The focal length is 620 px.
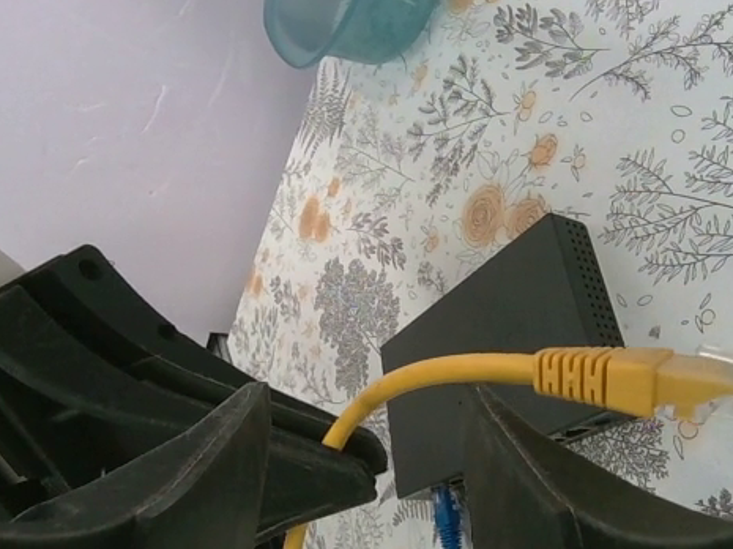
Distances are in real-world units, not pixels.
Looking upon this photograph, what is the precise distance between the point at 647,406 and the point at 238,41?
67.9cm

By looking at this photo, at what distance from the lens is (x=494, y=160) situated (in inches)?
15.06

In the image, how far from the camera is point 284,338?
628 millimetres

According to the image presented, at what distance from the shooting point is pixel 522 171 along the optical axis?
1.171 feet

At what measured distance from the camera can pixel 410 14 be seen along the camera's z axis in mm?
465

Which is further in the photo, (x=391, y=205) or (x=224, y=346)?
(x=224, y=346)

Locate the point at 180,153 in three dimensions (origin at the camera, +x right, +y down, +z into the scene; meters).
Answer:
(-0.214, -0.138, 0.723)

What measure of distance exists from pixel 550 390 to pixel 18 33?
681 mm

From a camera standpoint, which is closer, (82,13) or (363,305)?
(363,305)

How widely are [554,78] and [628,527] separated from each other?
32.7cm

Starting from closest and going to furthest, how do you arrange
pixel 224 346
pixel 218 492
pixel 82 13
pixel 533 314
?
pixel 218 492, pixel 533 314, pixel 82 13, pixel 224 346

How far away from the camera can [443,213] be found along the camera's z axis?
42.0cm

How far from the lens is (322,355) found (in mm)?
542

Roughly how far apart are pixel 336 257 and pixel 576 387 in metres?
0.452

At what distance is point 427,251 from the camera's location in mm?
426

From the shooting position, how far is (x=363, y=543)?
1.402 feet

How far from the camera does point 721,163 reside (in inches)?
9.89

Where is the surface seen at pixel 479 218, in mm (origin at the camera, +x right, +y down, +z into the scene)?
(70, -34, 384)

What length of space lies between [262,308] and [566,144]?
0.447 metres

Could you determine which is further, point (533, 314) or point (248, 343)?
point (248, 343)

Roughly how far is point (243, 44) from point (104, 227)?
0.263m

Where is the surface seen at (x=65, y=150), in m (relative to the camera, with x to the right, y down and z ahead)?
(-0.326, -0.134, 0.680)

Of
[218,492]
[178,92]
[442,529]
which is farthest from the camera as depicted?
[178,92]
